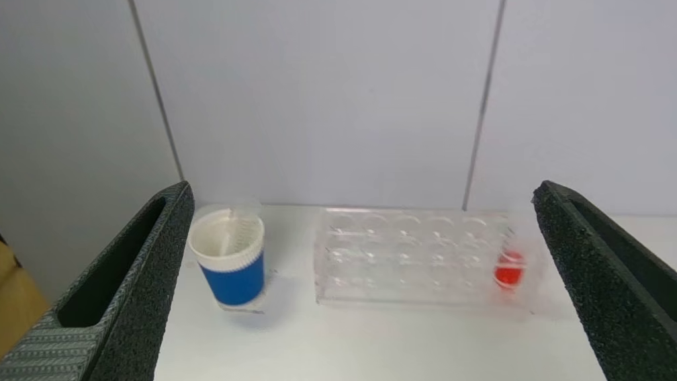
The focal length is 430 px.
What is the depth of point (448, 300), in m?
0.488
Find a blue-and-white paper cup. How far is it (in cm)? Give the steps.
Position in the image: (232, 270)
Edge pixels: (225, 209), (227, 306)
Span in pixels = sqrt((227 - 225)^2 + (306 - 209)^2) = 97 px
Actual span ≈ 11.0 cm
Distance from the camera = focal length * actual span / span in pixels = 430 * 11.0 / 97 = 48.8 cm
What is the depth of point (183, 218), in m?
0.114
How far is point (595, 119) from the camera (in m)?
0.511
